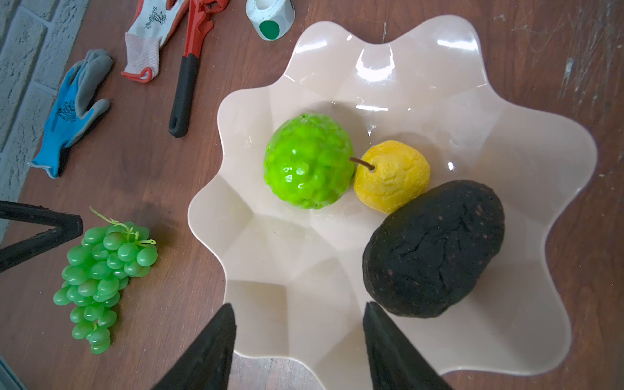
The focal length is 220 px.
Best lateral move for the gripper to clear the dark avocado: left.
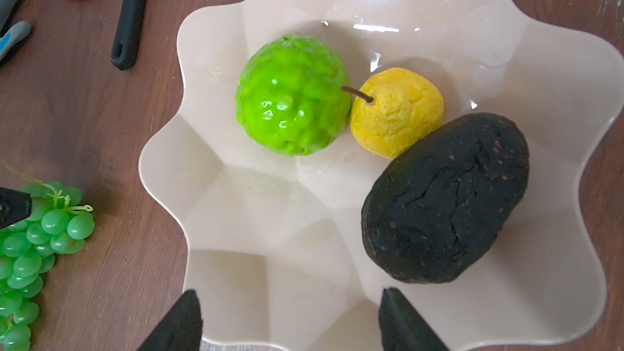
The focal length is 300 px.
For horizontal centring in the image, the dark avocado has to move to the left.
